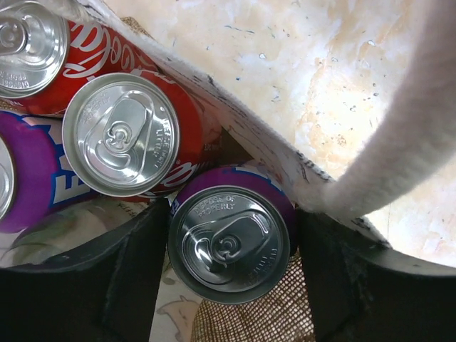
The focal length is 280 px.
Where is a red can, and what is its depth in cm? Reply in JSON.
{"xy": [50, 58], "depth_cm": 12.2}
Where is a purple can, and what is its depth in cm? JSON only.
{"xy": [231, 246], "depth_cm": 11.4}
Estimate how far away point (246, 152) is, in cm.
22.2
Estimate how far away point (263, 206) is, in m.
0.114
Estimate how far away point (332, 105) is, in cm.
22.1
